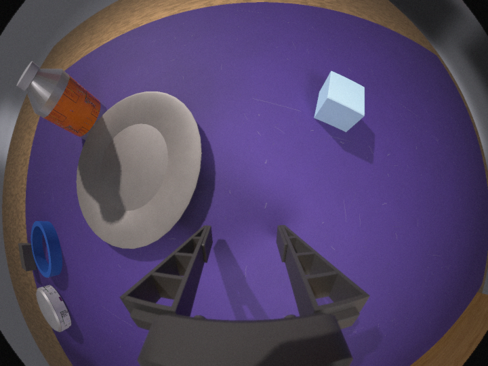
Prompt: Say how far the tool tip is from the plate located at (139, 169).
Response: About 4.9 in from the plate located at (139, 169).

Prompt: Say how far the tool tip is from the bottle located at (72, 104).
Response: About 9.3 in from the bottle located at (72, 104).

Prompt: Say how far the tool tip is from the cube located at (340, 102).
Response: About 5.7 in from the cube located at (340, 102).

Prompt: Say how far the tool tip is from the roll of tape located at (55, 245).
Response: About 11.3 in from the roll of tape located at (55, 245).

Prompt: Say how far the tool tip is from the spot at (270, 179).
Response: About 2.2 in from the spot at (270, 179).

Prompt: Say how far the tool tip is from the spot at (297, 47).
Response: About 9.9 in from the spot at (297, 47).

